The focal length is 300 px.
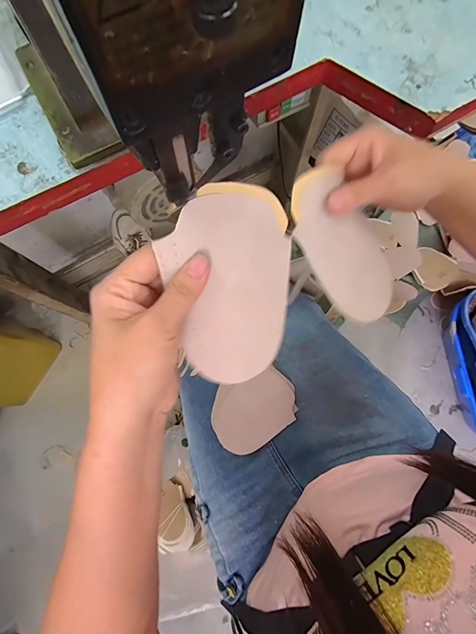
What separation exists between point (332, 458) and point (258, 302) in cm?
30.1

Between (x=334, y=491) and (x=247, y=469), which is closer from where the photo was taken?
(x=334, y=491)

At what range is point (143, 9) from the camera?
0.254 ft

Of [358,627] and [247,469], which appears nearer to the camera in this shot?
[358,627]

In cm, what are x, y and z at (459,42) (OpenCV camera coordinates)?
(29.0, -36.0, 39.4)

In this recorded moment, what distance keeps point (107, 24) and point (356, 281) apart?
0.694 ft

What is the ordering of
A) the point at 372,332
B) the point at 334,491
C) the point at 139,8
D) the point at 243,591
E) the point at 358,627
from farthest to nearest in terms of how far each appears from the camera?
the point at 372,332 > the point at 243,591 > the point at 334,491 > the point at 358,627 > the point at 139,8

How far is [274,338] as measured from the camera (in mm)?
223

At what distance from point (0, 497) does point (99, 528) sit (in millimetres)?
1192

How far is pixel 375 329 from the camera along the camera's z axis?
105.1cm

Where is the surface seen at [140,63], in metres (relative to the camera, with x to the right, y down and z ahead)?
(-0.029, -0.075, 0.088)

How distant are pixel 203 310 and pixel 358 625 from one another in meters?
0.213

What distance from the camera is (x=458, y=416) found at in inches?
38.58

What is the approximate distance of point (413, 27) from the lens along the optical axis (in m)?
0.400

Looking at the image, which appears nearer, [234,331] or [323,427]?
[234,331]

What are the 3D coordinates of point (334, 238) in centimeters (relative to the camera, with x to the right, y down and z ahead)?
(7.5, -6.1, 23.4)

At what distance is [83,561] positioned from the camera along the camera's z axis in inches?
7.39

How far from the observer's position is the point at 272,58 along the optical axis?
0.111 metres

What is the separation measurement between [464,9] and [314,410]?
583 millimetres

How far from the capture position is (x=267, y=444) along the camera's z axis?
0.424m

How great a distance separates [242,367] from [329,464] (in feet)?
0.921

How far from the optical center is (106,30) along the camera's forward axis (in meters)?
0.077

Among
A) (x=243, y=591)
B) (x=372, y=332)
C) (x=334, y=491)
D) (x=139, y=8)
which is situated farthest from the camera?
(x=372, y=332)
